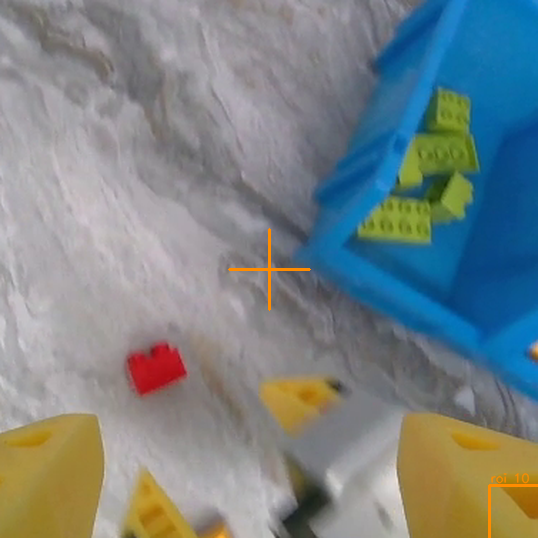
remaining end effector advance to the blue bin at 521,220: 0.313 m
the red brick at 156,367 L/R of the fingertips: left
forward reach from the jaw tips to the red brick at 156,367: 0.202 m
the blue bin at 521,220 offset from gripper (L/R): right 0.203 m
